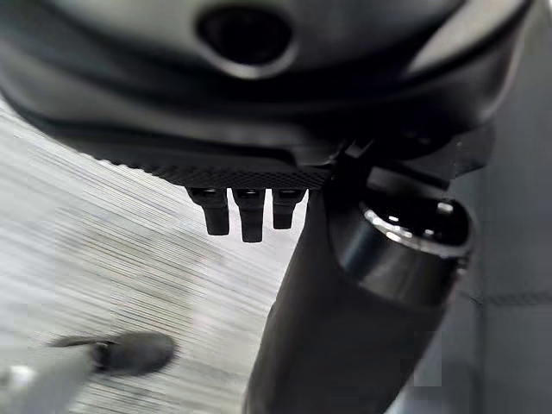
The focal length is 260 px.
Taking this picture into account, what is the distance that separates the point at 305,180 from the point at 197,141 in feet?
0.109

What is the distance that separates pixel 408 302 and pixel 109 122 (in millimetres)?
78

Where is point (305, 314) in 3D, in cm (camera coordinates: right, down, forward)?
(0.5, 3.0, 8.2)

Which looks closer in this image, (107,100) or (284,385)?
(107,100)

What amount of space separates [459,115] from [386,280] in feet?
0.132

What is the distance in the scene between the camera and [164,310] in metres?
0.524

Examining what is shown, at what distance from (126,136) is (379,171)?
0.060 meters

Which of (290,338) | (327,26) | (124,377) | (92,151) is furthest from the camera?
(124,377)

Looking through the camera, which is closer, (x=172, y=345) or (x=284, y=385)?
(x=284, y=385)

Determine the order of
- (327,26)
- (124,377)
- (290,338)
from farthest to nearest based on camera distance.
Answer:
(124,377) → (290,338) → (327,26)

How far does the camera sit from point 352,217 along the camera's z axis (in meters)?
0.067

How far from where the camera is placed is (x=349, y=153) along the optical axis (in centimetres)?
6.8

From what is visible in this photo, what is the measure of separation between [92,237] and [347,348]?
1.872 feet

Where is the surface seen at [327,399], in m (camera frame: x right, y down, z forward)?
(0.012, 0.059, 0.085)

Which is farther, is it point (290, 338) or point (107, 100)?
point (290, 338)

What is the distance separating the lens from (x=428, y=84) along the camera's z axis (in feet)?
0.166

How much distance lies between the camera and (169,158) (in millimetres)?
67

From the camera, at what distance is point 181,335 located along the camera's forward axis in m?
0.528

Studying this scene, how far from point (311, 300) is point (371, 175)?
0.040 meters

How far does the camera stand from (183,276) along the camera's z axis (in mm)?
547

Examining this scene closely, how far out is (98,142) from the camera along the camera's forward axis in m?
0.060

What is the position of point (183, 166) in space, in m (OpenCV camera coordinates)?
(-0.029, -0.014, 0.073)

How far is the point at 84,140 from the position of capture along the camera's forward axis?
5.9 centimetres
